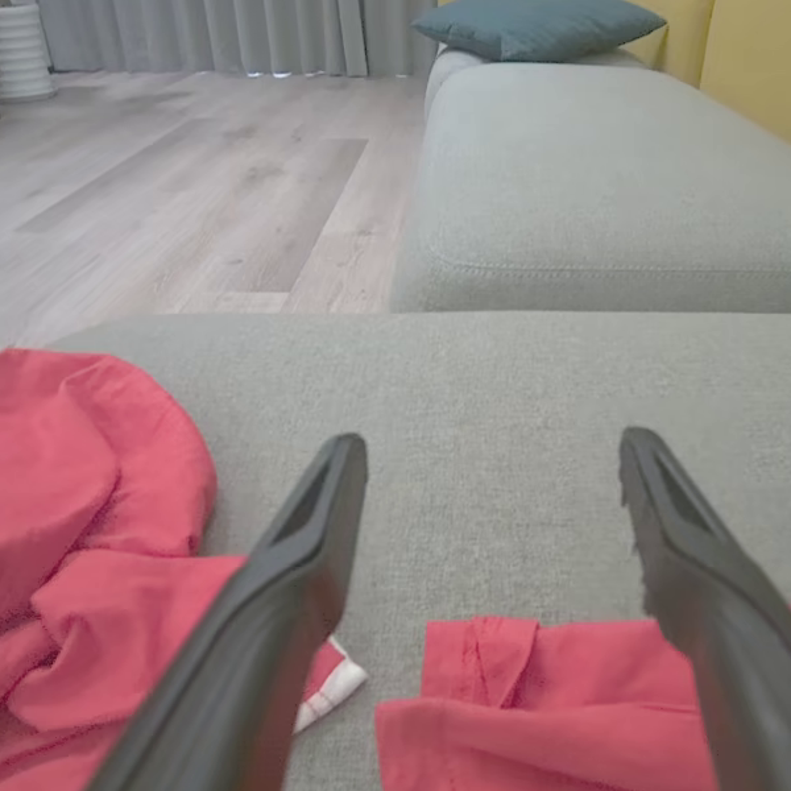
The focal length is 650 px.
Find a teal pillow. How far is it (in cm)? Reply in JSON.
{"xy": [534, 25], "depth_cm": 149.7}
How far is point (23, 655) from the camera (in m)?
0.183
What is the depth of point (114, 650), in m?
0.187
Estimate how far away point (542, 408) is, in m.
0.323
